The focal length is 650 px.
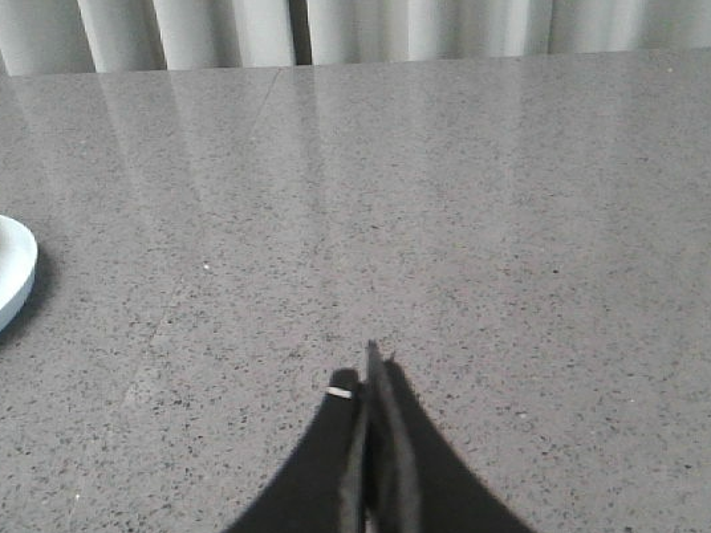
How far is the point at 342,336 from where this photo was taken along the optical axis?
36.7cm

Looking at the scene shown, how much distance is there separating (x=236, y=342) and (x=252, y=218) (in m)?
0.135

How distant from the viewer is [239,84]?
71.0cm

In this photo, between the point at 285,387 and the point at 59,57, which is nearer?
the point at 285,387

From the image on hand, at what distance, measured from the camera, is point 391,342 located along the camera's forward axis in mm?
360

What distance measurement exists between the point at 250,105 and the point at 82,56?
278mm

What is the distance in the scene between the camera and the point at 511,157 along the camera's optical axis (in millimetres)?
531

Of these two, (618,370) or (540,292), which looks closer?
(618,370)

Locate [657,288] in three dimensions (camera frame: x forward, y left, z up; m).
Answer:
(0.383, -0.176, -0.013)

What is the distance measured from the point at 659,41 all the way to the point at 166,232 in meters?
0.599

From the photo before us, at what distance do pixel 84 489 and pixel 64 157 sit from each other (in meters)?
0.372

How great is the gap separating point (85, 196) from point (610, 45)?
1.907 feet

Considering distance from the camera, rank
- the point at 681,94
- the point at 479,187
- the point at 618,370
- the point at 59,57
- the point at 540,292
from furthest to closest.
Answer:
the point at 59,57 > the point at 681,94 > the point at 479,187 > the point at 540,292 > the point at 618,370

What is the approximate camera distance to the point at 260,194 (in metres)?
0.505

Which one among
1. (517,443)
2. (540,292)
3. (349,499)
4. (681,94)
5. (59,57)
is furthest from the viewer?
(59,57)

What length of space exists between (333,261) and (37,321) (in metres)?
0.181

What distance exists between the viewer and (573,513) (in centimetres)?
27.2

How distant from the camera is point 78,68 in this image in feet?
2.623

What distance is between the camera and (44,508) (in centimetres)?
29.0

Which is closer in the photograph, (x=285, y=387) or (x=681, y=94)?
(x=285, y=387)

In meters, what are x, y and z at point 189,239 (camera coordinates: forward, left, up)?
(0.459, 0.117, 0.019)

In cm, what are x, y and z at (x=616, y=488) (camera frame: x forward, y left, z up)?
(27.9, -10.9, -9.3)

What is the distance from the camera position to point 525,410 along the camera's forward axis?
1.037 feet
